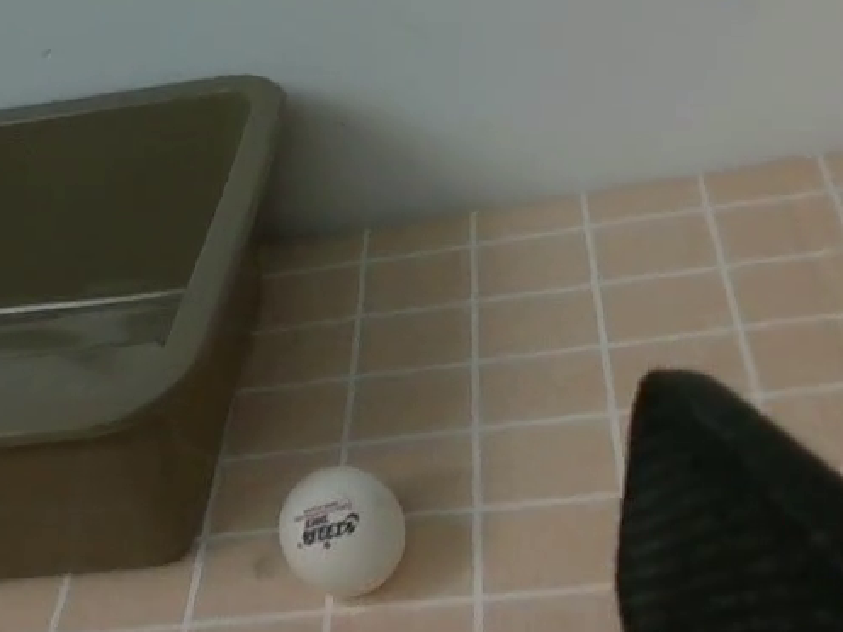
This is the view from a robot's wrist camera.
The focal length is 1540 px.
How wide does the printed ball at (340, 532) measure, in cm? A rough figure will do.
4 cm
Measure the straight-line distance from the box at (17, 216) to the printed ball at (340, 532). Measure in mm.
259 mm
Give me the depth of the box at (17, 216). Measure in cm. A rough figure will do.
69 cm
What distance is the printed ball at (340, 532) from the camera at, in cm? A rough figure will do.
48 cm
